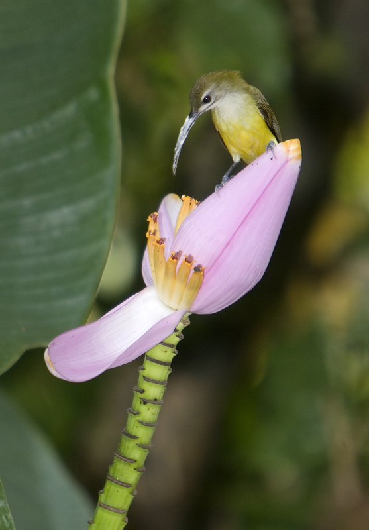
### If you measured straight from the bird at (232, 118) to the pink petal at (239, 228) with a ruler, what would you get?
~15.4 centimeters

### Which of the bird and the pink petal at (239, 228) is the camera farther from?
The bird is more distant.

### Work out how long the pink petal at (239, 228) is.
Maybe 10.9 centimeters.

